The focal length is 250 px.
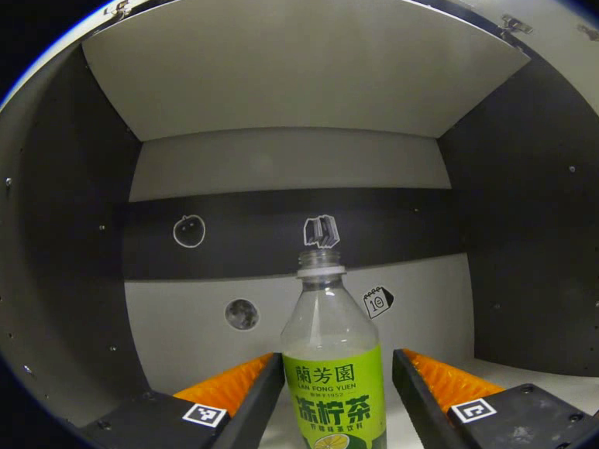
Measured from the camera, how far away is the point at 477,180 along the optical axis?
0.281 m

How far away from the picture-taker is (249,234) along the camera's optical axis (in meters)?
0.298

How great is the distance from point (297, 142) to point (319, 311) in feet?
0.925

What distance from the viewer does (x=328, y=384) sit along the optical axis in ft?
0.346

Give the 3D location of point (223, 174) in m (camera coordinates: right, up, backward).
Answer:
(-0.103, 0.076, -0.317)

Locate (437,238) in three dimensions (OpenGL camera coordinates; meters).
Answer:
(0.195, -0.020, -0.313)

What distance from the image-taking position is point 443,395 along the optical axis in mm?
72

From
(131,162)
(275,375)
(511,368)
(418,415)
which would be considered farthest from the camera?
(131,162)

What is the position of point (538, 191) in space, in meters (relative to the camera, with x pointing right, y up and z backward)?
(0.258, 0.047, -0.174)

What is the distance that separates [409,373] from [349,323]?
48 millimetres

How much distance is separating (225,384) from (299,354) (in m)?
0.045

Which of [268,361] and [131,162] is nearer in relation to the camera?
[268,361]

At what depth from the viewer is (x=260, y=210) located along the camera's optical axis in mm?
307

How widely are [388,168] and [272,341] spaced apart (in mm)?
309

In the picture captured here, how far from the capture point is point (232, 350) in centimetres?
26.0

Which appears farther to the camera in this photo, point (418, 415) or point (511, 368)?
point (511, 368)

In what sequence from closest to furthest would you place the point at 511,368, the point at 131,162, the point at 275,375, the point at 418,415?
1. the point at 418,415
2. the point at 275,375
3. the point at 511,368
4. the point at 131,162

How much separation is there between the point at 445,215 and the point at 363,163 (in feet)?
0.493

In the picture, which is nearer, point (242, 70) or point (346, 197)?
point (242, 70)

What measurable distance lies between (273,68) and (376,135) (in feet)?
0.660

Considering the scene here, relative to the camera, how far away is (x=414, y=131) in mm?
345

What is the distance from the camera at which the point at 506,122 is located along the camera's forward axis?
205mm

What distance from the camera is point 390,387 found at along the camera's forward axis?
25.2cm
